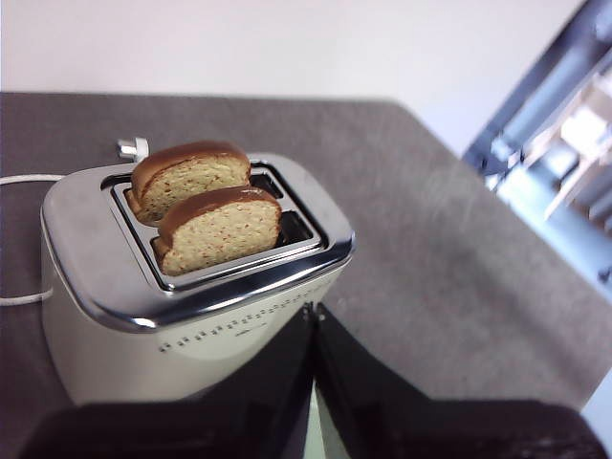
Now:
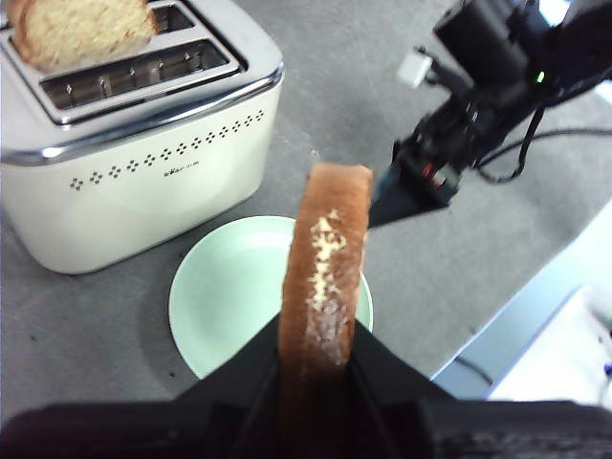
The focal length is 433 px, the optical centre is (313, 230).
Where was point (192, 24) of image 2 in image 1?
[281, 195]
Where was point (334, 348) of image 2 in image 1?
moved
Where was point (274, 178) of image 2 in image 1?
hidden
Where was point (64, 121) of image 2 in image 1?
[170, 288]
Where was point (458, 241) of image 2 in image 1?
hidden
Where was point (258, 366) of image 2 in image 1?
on the gripper
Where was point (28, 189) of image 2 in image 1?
[115, 348]
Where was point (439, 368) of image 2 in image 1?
out of view
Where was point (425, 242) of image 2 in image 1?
hidden
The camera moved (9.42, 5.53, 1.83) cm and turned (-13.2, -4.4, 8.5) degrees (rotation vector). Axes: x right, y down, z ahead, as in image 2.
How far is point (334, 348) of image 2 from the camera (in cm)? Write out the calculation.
Match in image 1: it moved, so can't triangulate
Depth ≈ 9.0 cm
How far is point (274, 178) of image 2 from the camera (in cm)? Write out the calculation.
Match in image 1: hidden, so can't triangulate
Depth ≈ 55.6 cm
